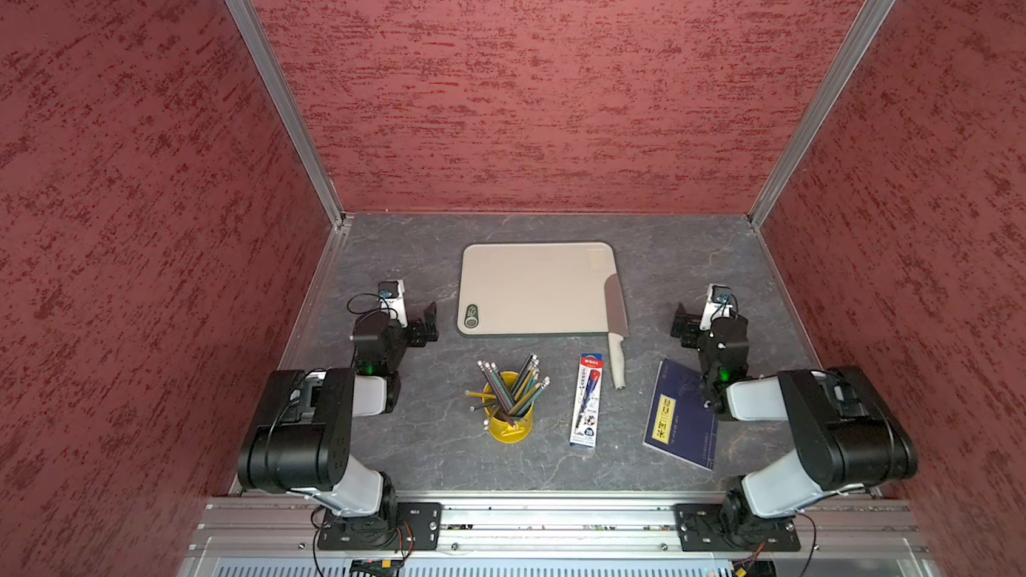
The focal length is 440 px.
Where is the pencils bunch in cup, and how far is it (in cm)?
(509, 406), 81.6 cm
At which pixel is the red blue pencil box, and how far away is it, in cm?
(588, 383), 90.7 cm
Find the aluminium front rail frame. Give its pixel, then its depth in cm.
(849, 567), 75.8 cm
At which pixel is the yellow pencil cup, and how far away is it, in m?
(501, 428), 0.783 m
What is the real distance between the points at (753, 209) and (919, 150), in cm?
49.0
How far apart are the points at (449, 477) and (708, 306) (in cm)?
58.3
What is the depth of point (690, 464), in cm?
82.2
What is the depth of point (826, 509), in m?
0.79
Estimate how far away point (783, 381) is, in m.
0.53
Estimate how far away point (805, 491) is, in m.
0.53
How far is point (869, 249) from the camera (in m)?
0.87
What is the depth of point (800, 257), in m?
1.09
